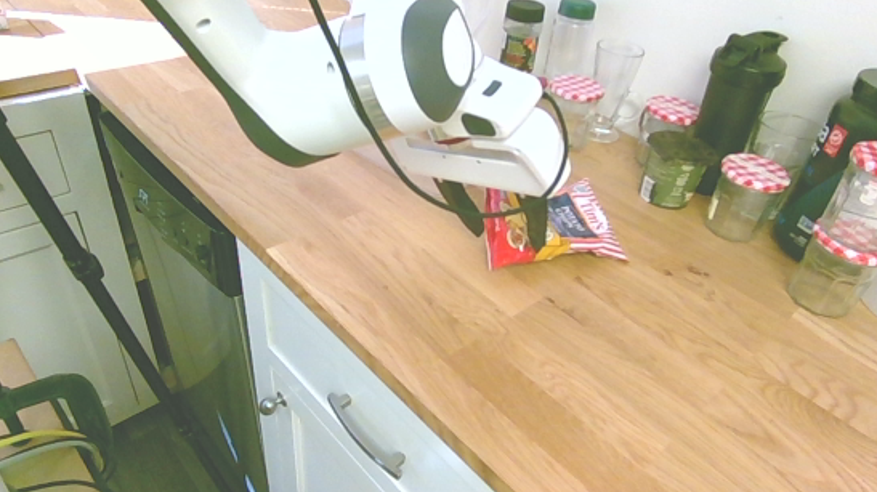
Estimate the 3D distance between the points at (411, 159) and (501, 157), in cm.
12.9
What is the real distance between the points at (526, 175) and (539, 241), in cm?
10.9
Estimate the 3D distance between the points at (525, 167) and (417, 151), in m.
0.137
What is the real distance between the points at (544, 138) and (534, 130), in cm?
1.2
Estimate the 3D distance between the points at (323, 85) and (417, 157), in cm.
22.6
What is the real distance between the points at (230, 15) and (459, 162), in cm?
26.7
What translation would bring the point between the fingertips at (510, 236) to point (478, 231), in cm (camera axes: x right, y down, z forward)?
-3.5, -0.6, 2.1
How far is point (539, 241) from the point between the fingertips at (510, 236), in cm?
5.2
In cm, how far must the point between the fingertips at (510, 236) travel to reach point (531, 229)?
6.0
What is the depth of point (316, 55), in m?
0.443
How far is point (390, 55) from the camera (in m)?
0.421
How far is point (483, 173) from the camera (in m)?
0.608
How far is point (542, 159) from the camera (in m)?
0.547
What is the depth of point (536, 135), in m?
0.541
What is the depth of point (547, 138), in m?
0.548
